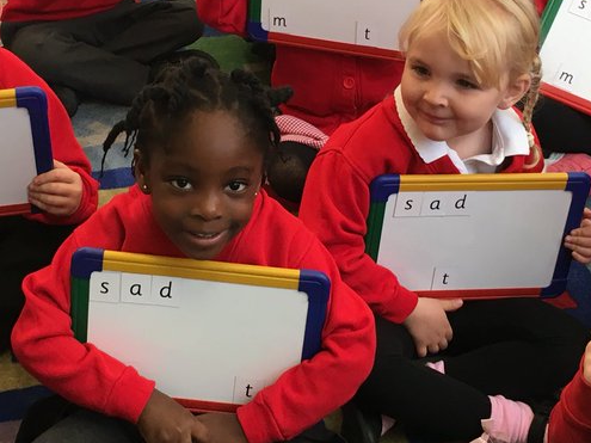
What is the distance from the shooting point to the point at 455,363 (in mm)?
2079

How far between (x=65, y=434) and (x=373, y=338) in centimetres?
47

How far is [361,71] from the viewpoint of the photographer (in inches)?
105

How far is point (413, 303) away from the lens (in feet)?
6.59

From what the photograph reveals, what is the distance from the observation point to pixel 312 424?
1.73 metres

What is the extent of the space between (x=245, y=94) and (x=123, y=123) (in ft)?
0.62

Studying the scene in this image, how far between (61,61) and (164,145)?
54.3 inches

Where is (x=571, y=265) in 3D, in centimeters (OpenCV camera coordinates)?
(52, 8, 225)

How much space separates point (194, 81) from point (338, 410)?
2.53 ft

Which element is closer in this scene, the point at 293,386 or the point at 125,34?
the point at 293,386

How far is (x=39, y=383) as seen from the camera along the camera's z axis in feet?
6.98

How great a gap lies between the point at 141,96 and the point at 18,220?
0.73m

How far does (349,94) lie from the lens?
2.64m

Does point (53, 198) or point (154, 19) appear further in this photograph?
point (154, 19)

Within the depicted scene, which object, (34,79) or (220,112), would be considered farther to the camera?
(34,79)

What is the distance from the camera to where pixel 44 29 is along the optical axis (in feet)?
9.58

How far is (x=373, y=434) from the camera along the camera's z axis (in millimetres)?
1973

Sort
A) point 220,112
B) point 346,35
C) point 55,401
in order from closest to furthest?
point 220,112
point 55,401
point 346,35

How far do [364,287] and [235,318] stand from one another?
37 centimetres

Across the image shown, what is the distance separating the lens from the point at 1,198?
207 centimetres

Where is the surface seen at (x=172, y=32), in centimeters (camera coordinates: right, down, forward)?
(-32, -49, 301)

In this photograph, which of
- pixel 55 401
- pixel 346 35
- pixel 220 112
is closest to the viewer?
pixel 220 112

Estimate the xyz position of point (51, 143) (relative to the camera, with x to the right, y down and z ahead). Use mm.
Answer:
(-436, -139, 2080)
